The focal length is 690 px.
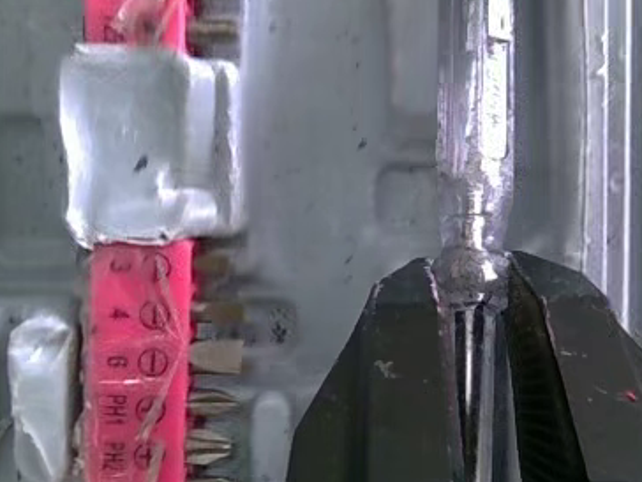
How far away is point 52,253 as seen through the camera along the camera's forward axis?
0.418ft

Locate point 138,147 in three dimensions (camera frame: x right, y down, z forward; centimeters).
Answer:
(-3.0, -1.5, 11.8)

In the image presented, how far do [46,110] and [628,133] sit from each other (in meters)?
0.101

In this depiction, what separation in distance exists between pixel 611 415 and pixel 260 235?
7.6 cm

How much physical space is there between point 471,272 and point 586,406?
0.037m

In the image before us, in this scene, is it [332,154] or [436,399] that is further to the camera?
[332,154]

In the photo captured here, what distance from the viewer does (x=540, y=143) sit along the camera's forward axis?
0.371 feet

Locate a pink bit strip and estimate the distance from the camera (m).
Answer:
(140, 384), 0.118 m

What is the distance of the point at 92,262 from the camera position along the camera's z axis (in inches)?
4.65

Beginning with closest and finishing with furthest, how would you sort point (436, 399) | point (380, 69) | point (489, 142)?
1. point (436, 399)
2. point (489, 142)
3. point (380, 69)

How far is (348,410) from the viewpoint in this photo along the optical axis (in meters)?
0.069

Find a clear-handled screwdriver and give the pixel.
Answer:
(473, 66)

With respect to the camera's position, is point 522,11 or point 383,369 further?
point 522,11

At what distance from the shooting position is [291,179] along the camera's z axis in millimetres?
125

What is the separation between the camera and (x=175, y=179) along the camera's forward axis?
119 mm

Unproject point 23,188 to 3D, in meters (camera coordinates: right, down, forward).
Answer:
(-0.052, -0.009, 0.129)

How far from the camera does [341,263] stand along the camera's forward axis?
0.408 feet

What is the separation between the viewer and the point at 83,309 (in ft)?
0.396
